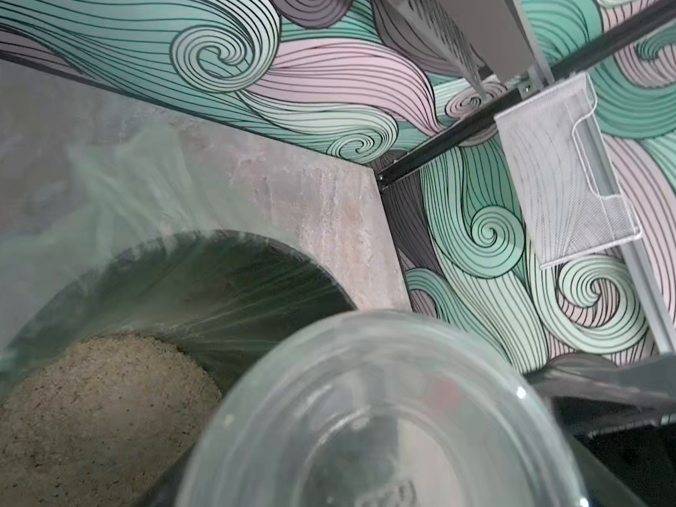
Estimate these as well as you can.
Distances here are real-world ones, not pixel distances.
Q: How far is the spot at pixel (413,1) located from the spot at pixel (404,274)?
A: about 0.59 m
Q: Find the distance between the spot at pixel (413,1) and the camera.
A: about 0.24 m
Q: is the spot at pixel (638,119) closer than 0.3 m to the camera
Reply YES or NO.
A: NO
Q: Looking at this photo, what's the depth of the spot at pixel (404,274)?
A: about 0.78 m
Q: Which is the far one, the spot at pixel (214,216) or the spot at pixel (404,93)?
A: the spot at pixel (404,93)
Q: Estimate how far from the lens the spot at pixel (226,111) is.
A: about 0.54 m
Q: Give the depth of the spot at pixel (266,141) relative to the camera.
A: about 0.59 m
